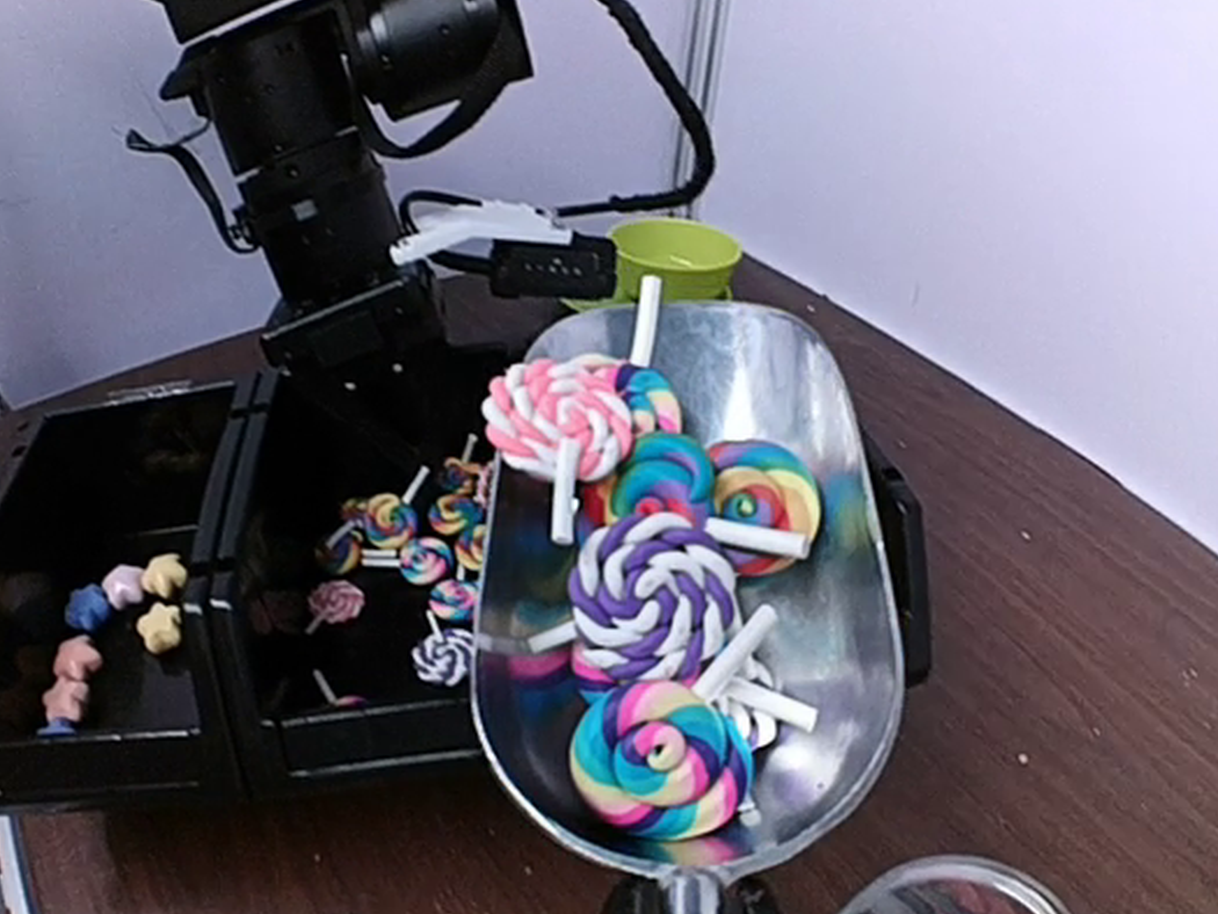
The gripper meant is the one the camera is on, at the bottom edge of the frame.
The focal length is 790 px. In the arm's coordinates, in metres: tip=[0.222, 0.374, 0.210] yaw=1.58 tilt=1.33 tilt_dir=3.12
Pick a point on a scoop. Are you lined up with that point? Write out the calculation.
Scoop: pixel (752, 372)
Going straight down, the gripper lands at: (693, 910)
Offset right in the image ≈ 0.009 m
Offset up in the image ≈ 0.089 m
Image right, in the arm's axes = (cos(yaw), sin(yaw)) = (cos(1.58), sin(1.58)) = (-0.009, 1.000)
Image up, in the arm's axes = (-sin(yaw), cos(yaw)) = (-1.000, -0.009)
Move = offset right · image right + offset up · image up = 0.009 · (-0.009, 1.000) + 0.089 · (-1.000, -0.009) = (-0.089, 0.008) m
Target = tip + move = (0.222, 0.374) + (-0.089, 0.008) = (0.133, 0.382) m
Distance to move = √((-0.089)² + 0.008²) = 0.089 m
Lined up (within 0.02 m)? 0.089 ≥ 0.02, so no
